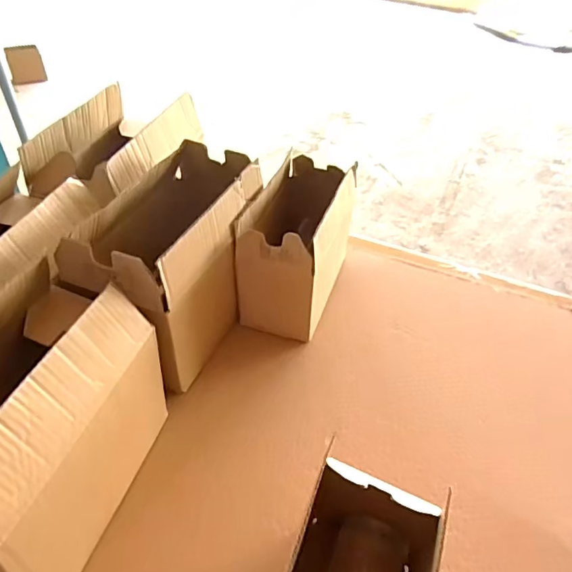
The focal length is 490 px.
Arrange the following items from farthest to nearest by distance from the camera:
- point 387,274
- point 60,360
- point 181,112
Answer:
point 387,274, point 181,112, point 60,360

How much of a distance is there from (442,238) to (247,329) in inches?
62.24

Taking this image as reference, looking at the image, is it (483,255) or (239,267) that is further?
(483,255)

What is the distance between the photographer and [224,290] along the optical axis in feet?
2.062

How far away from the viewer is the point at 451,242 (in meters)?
2.067

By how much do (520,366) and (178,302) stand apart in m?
0.470

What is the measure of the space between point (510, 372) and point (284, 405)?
31.0 centimetres

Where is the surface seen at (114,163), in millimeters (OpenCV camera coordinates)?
(-208, -149, 600)

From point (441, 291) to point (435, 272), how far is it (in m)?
0.050

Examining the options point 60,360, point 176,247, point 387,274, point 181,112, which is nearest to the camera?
point 60,360

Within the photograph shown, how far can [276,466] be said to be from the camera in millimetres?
553

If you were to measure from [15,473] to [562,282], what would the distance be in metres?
2.049

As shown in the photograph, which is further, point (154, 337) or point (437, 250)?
point (437, 250)

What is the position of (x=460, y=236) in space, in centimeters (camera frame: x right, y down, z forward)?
(73.1, -20.6, 207.3)

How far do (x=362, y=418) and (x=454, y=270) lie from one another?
0.327 metres

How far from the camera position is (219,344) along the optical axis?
678mm

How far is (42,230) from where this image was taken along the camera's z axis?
0.525m

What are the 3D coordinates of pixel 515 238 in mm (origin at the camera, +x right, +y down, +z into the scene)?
(1002, -208, 2155)

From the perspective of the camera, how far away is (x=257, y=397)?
24.44 inches

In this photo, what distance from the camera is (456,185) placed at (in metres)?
2.402

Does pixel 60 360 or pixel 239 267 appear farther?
pixel 239 267

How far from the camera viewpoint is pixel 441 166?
2.512m

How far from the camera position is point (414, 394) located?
0.640 meters
